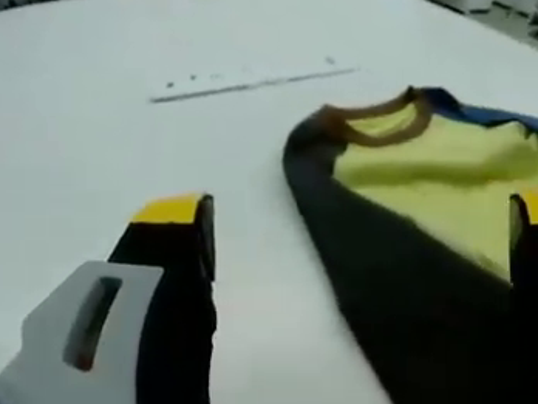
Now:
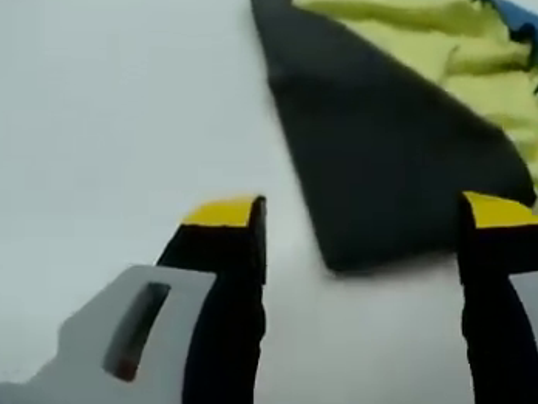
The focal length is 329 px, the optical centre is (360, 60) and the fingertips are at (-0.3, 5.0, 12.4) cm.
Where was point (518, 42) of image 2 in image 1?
out of view
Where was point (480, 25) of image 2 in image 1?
[536, 165]
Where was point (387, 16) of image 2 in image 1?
[439, 174]
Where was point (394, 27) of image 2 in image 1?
[447, 184]
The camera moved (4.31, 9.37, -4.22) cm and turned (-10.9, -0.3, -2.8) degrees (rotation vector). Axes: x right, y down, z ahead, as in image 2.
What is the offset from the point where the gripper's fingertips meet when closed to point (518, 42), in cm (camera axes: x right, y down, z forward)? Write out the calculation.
Match in image 1: out of view, so can't triangulate
Estimated depth ≈ 30.0 cm
Right of the camera ≈ 15.8 cm
Down from the camera ≈ -1.8 cm
From the fingertips = (right, down, depth) - fingertips = (15.8, -1.8, 30.0) - (-0.3, 5.0, 12.4) = (16.1, -6.8, 17.6) cm
If I closed now, would that point be between the fingertips? no
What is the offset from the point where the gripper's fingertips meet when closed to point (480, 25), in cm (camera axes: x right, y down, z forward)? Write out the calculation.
Match in image 1: (536, 165)
Lens distortion: too large to triangulate
Estimated depth ≈ 33.4 cm
Right of the camera ≈ 12.8 cm
Down from the camera ≈ -3.7 cm
From the fingertips = (right, down, depth) - fingertips = (12.8, -3.7, 33.4) - (-0.3, 5.0, 12.4) = (13.1, -8.7, 21.0) cm
If I closed now, would that point be between the fingertips? no
